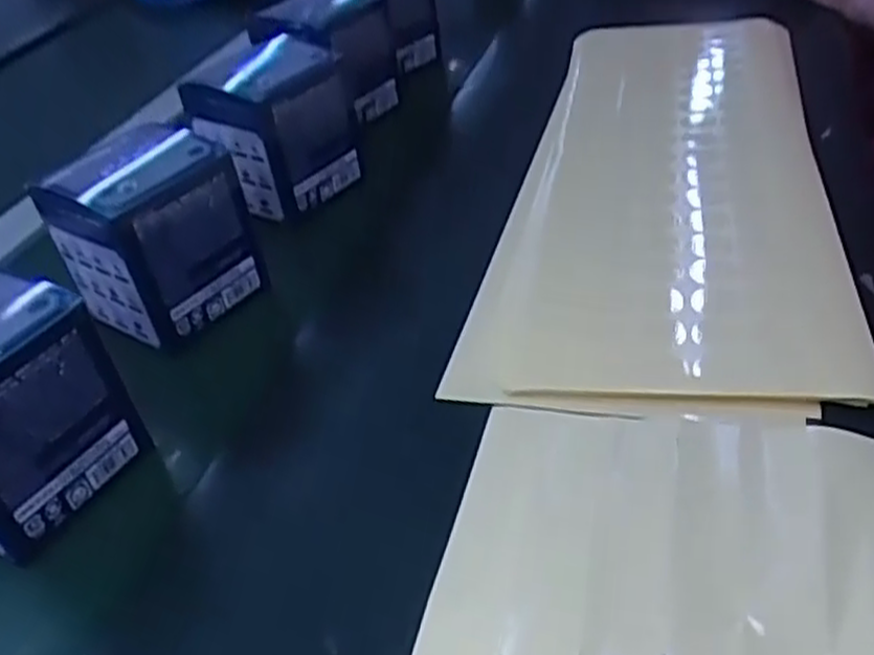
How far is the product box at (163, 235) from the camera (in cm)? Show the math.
Edges: (100, 145), (199, 331)
Actual size ≈ 12.0 cm
Size in pixels = √((199 − 100)² + (331 − 145)²) = 211 px
Focal length ≈ 810 px
Depth = focal length × actual size ÷ size in pixels = 810 × 12.0 ÷ 211 = 46.1 cm
